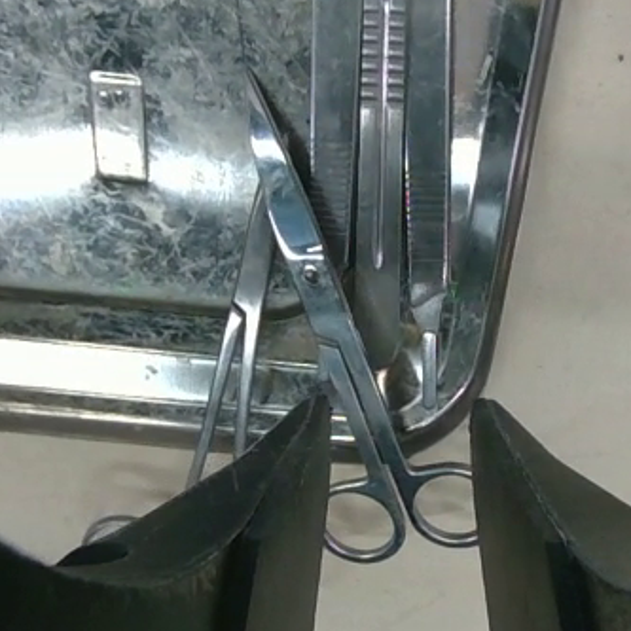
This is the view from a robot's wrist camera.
- Is the gripper currently to the right of the scissors near x=283, y=213, so that it must move left? (yes/no)
= Yes.
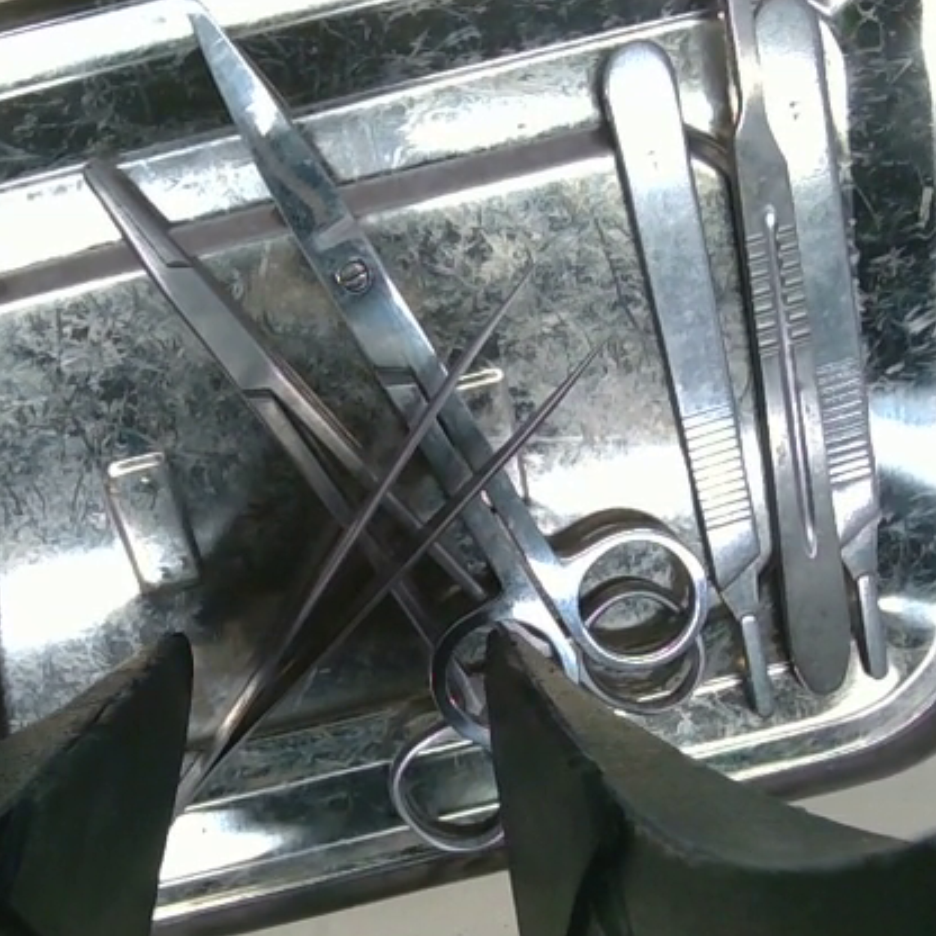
- Is the gripper currently to the right of the tray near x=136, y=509, so that it must move left? (yes/no)
= Yes.
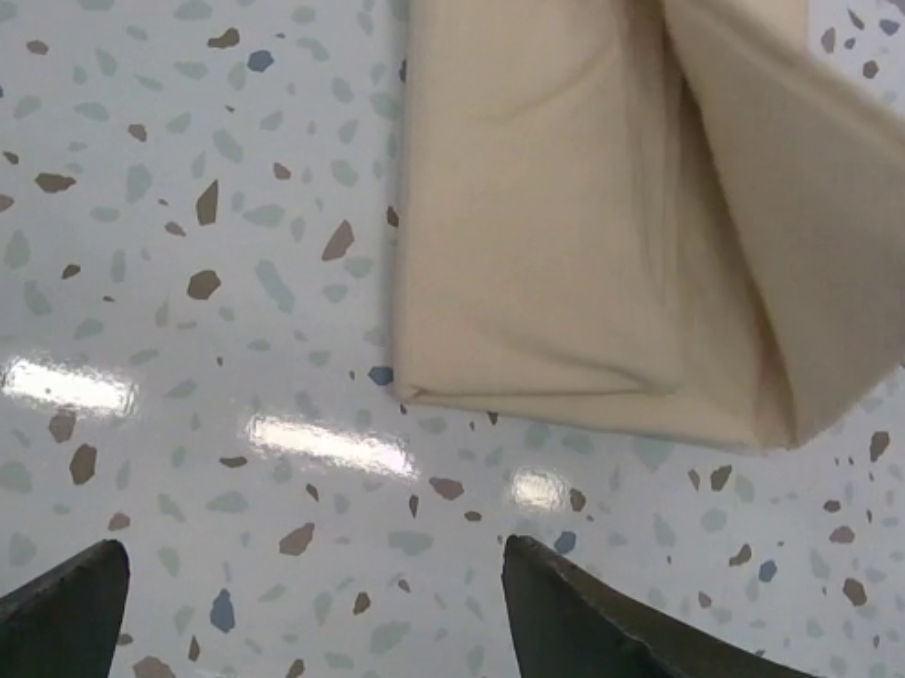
- Is the gripper currently to the right of the cloth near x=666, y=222, so that it must move left? (yes/no)
= No.
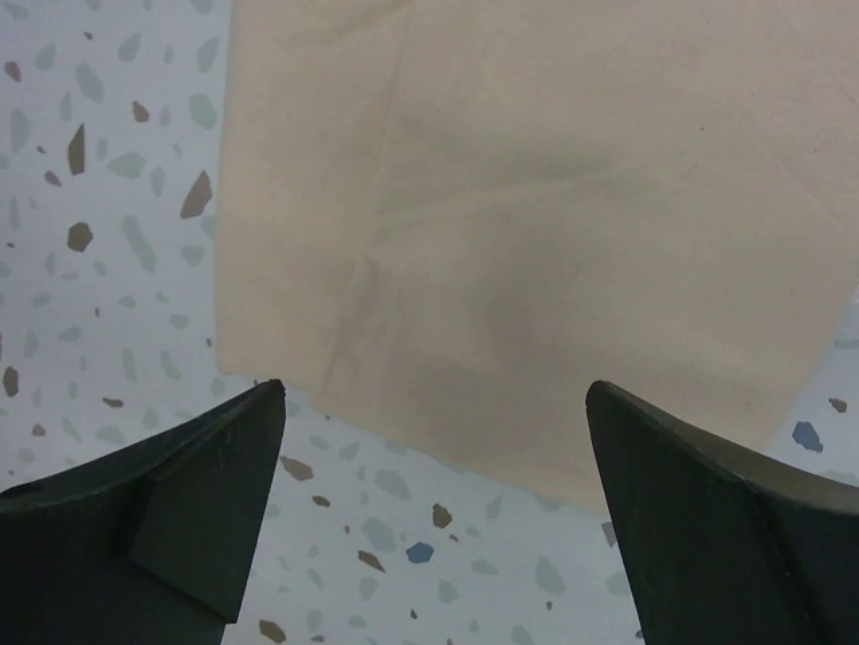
- Is the gripper currently to the right of the cloth near x=612, y=194, so that it must move left? (yes/no)
= No.
